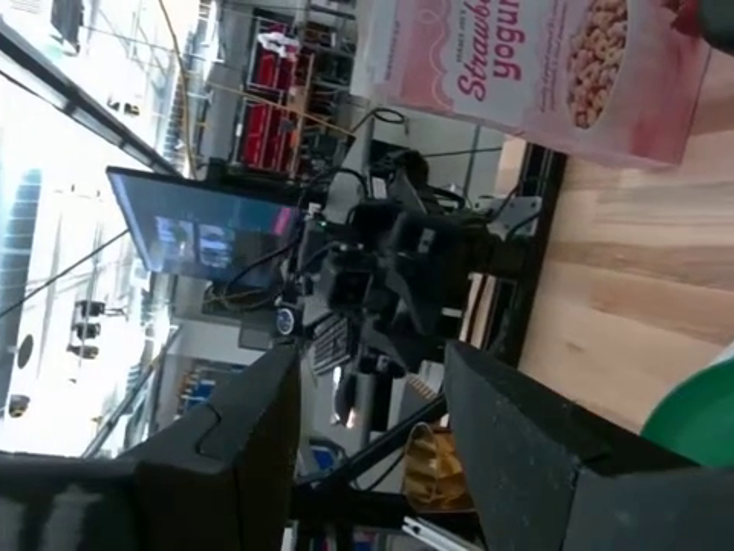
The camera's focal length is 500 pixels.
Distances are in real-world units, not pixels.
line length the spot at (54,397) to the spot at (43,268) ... 1.08 meters.
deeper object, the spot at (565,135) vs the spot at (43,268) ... The spot at (43,268).
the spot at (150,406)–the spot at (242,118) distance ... 3.00 meters.
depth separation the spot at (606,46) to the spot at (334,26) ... 4.81 meters.
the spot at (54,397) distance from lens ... 3.87 meters.
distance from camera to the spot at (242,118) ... 5.05 meters.
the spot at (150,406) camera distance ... 4.42 meters.
